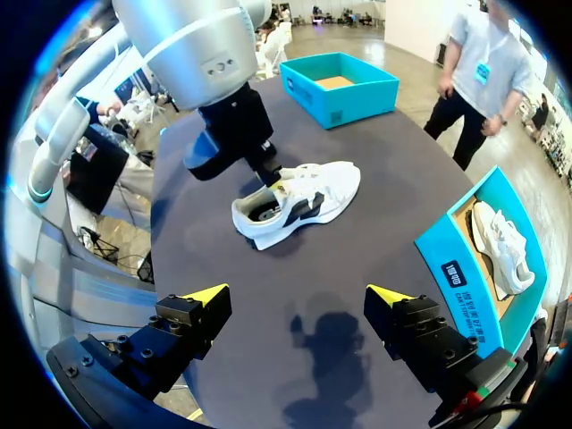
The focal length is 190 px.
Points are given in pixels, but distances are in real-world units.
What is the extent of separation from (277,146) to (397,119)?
1.427 ft

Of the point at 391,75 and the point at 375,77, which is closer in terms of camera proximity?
the point at 391,75

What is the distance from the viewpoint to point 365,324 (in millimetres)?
308

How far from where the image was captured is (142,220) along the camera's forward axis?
3.480 feet

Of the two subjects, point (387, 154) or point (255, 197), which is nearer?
point (255, 197)

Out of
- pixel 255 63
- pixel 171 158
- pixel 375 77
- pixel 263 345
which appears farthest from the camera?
pixel 171 158

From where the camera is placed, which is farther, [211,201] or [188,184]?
[188,184]

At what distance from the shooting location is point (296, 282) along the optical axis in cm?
36.2

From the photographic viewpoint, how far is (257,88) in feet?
2.412

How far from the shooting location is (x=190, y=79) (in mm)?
102

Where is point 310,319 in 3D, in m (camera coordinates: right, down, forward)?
(0.023, 0.193, 0.327)

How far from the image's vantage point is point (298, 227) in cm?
41.1

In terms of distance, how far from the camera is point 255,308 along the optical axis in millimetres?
347

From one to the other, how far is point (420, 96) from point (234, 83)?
2.992 meters

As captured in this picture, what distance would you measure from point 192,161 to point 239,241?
0.832 feet

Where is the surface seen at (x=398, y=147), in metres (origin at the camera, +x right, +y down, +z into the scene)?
(0.298, -0.217, 0.477)

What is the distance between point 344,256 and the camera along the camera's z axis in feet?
1.217

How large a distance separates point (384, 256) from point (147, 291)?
2.959 feet

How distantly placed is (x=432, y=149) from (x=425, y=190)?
185 mm

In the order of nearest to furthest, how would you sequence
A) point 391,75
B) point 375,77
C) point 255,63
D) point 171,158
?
point 255,63 → point 391,75 → point 375,77 → point 171,158

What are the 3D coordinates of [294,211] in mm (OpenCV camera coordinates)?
(-7, -15, 343)

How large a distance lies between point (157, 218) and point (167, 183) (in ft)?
0.451

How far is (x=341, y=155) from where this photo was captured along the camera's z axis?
1.580 feet
